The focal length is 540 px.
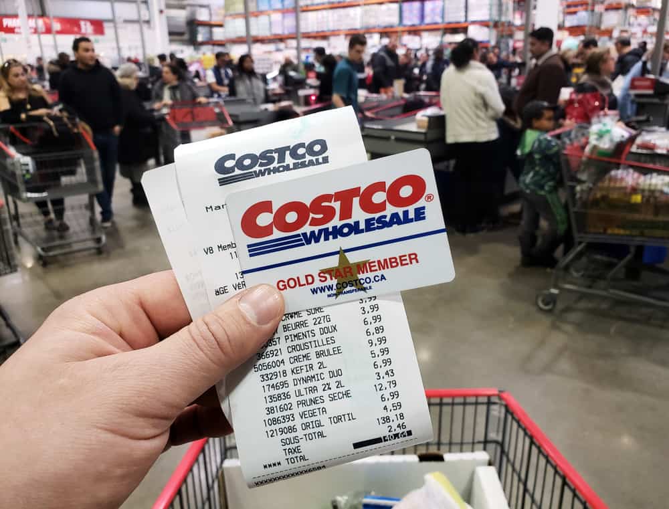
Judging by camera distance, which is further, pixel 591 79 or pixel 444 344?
pixel 591 79

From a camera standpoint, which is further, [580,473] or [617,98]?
[617,98]

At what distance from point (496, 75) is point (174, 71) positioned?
4.90 meters

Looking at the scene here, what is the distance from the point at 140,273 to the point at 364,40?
3.10 m

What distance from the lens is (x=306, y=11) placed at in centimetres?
1138

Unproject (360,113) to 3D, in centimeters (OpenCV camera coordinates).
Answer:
(26, -141, 535)

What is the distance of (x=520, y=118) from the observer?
16.1 ft

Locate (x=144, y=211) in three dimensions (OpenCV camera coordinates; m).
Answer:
(-2.05, -0.46, 5.76)

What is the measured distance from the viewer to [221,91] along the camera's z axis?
337 inches

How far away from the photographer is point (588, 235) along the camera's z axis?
3.21 meters

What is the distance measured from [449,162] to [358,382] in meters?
4.77

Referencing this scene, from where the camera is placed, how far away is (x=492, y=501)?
4.09 feet

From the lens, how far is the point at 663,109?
4551 millimetres

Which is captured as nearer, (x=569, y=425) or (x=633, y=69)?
(x=569, y=425)

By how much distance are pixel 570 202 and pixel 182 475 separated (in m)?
2.82

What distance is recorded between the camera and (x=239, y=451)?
27.4 inches

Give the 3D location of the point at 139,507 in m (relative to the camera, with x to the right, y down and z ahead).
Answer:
(-0.72, 0.93, 1.97)

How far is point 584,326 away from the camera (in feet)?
10.4

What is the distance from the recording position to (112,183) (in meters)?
5.25

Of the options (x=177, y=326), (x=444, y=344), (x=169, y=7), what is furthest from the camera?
(x=169, y=7)

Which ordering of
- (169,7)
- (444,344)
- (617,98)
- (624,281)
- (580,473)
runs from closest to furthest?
(580,473)
(444,344)
(624,281)
(617,98)
(169,7)

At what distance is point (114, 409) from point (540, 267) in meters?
3.85

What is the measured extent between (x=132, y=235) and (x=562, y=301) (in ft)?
12.3
